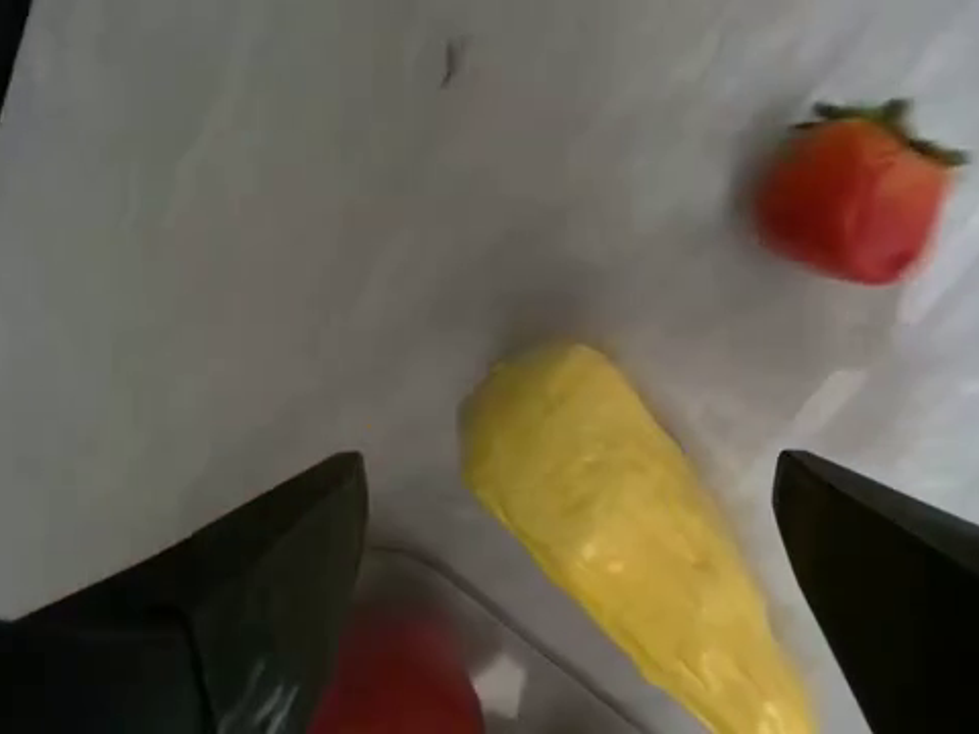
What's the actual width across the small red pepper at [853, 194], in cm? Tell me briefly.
Width-wise, the small red pepper at [853, 194] comes in at 3.1 centimetres.
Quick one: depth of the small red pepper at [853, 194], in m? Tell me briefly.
The distance between the lens and the small red pepper at [853, 194] is 0.111 metres.
